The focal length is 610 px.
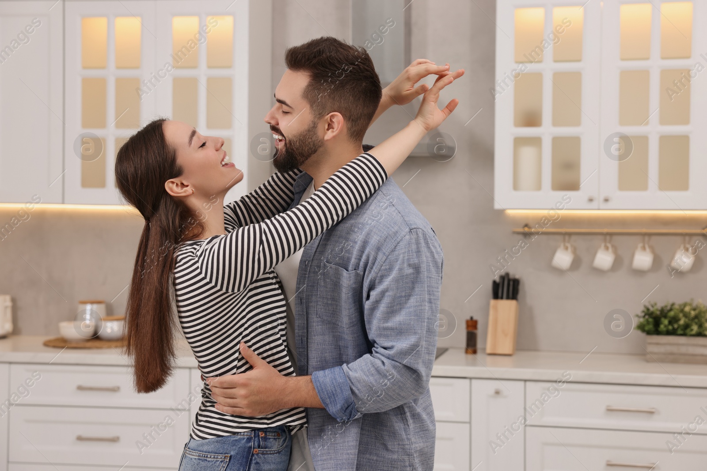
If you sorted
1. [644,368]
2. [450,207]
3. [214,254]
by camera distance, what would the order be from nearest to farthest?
[214,254] < [644,368] < [450,207]

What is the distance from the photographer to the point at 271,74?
119 inches

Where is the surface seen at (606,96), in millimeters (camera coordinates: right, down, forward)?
(1009, -555, 2445)

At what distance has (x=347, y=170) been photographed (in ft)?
3.81

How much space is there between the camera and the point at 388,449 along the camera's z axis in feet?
3.82

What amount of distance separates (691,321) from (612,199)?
59 cm

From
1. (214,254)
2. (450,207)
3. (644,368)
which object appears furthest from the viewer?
(450,207)

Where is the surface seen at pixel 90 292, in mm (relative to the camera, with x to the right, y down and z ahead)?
(-1341, 288, 3125)

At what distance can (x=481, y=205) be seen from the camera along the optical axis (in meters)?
2.88

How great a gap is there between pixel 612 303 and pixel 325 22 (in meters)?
1.89

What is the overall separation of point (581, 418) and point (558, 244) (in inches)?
33.3

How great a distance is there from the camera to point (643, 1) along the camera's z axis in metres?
2.43

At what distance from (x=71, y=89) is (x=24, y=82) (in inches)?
8.3

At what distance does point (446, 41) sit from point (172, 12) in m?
1.24

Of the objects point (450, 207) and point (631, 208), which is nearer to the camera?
point (631, 208)

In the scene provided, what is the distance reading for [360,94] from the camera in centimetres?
130

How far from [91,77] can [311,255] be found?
198cm

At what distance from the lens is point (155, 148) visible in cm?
121

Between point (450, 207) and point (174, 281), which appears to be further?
point (450, 207)

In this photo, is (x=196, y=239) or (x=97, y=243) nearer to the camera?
(x=196, y=239)

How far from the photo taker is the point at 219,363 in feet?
3.82

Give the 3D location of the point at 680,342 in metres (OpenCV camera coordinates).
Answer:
(1.31, 0.43, 2.47)

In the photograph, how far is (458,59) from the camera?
9.43 ft
